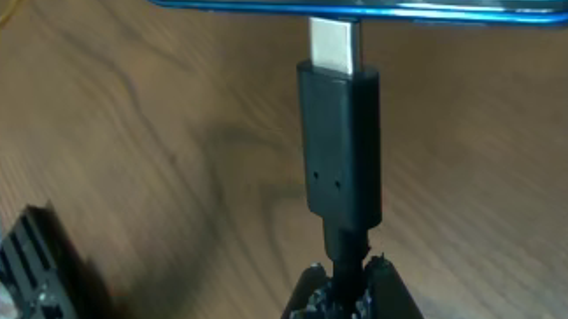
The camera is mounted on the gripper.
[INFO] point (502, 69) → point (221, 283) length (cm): 24
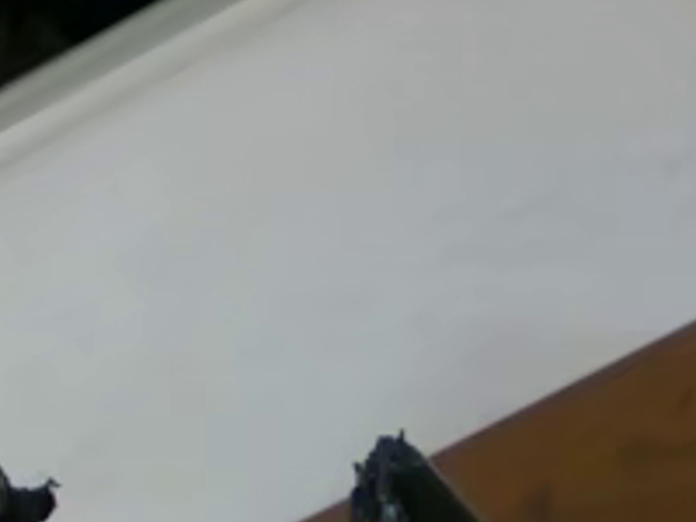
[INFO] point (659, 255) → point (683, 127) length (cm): 10
